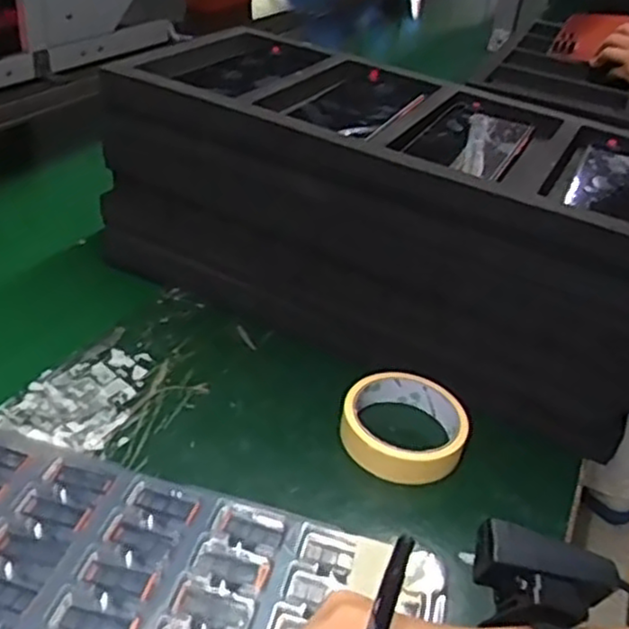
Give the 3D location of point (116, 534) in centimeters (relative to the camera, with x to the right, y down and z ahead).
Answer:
(-11.8, 13.1, 44.0)

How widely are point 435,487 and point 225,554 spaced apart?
0.525ft

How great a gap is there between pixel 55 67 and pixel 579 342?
3.419ft

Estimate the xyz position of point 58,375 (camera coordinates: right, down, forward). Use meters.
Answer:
(-0.196, 0.046, 0.560)

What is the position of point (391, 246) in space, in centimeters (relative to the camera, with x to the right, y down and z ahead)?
(5.9, -5.2, 54.5)

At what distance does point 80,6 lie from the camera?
47.42 inches

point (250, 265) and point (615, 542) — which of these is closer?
point (250, 265)

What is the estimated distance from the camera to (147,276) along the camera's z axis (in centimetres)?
68.9

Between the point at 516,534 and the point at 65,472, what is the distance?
0.923 feet

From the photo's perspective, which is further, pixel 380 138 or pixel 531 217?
pixel 380 138

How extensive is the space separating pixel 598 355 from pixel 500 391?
0.259 ft

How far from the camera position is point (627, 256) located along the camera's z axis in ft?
1.498

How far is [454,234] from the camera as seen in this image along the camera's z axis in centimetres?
51.6

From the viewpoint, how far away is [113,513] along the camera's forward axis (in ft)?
1.454

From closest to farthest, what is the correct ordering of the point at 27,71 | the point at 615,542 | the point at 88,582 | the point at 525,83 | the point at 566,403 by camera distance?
the point at 88,582 < the point at 566,403 < the point at 525,83 < the point at 27,71 < the point at 615,542

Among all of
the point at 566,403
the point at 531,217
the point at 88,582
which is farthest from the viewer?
the point at 566,403

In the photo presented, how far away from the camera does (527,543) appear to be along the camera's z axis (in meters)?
0.381

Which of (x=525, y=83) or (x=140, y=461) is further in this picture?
(x=525, y=83)

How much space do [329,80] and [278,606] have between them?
1.493ft

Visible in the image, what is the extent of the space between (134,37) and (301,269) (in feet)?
3.001

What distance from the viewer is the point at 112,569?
0.419 metres

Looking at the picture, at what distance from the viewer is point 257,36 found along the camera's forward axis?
2.524 feet

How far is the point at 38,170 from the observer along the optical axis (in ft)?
4.081
